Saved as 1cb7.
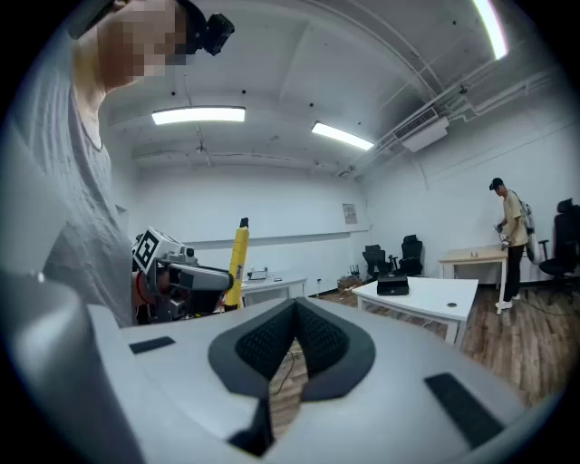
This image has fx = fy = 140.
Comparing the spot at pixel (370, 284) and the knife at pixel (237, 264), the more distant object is the spot at pixel (370, 284).
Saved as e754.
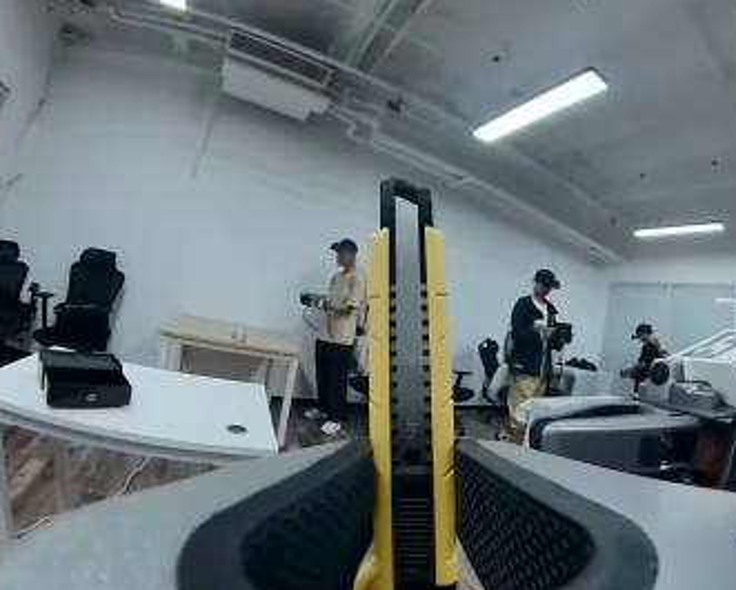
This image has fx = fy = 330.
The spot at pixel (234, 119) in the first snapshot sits 1.4 m from the camera.
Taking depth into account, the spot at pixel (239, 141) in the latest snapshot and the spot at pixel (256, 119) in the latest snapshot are 0.3 m apart.
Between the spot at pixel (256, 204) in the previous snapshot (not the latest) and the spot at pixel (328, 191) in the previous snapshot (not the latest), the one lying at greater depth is the spot at pixel (328, 191) in the previous snapshot (not the latest).
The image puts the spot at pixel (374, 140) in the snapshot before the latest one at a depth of 2.5 m.
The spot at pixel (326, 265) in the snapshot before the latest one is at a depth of 3.1 m.
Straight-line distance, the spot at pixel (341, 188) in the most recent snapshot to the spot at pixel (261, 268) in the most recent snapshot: 1.2 m.
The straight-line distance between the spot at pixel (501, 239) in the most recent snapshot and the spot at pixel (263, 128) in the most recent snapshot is 3.3 m.
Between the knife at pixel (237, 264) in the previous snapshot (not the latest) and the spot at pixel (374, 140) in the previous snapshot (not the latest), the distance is 3.7 m.
